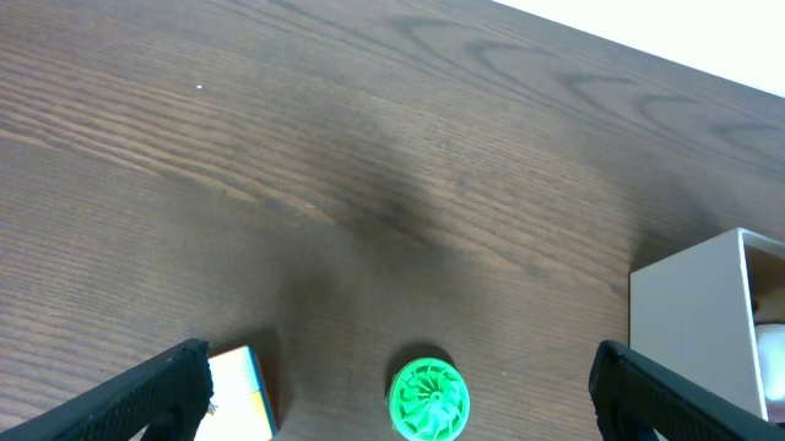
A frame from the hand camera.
1. Robot, how far are your fingertips from the round green toy at (429, 392)? Reply in plain English.
roughly 175 mm
